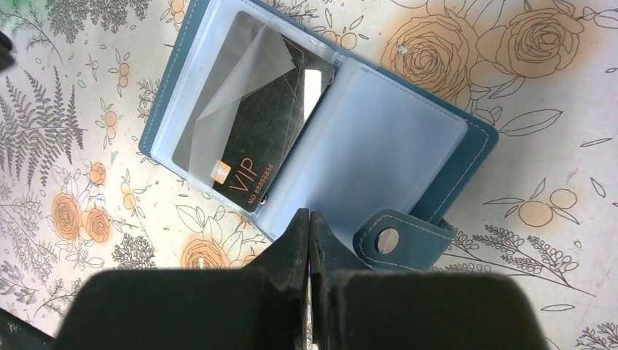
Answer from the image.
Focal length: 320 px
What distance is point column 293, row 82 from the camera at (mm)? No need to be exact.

I'd estimate 147 millimetres.

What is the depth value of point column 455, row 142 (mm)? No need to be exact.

About 121 millimetres.

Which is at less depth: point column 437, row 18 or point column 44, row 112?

It's point column 437, row 18.

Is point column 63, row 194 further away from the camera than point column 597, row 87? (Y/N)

Y

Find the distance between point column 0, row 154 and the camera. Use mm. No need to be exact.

It's 289 millimetres away.

